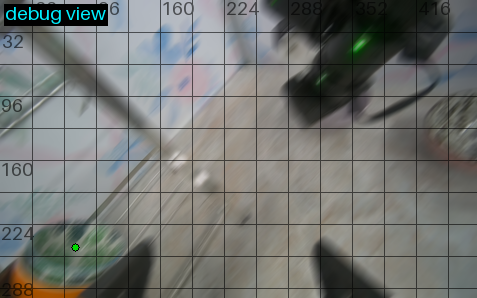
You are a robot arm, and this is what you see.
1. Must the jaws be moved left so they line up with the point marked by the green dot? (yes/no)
Yes
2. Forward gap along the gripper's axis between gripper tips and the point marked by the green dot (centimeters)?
Around 14.4 cm
